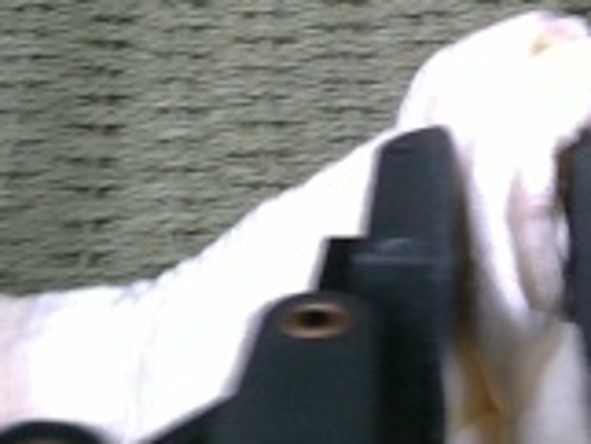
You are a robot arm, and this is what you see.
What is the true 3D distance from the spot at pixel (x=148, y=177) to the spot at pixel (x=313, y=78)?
5.9 cm
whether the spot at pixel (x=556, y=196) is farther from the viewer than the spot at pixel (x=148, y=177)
no
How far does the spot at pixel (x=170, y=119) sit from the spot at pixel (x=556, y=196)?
18.0 cm
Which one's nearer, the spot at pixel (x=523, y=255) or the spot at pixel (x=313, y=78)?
the spot at pixel (x=523, y=255)
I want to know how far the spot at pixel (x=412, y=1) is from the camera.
26.6 cm
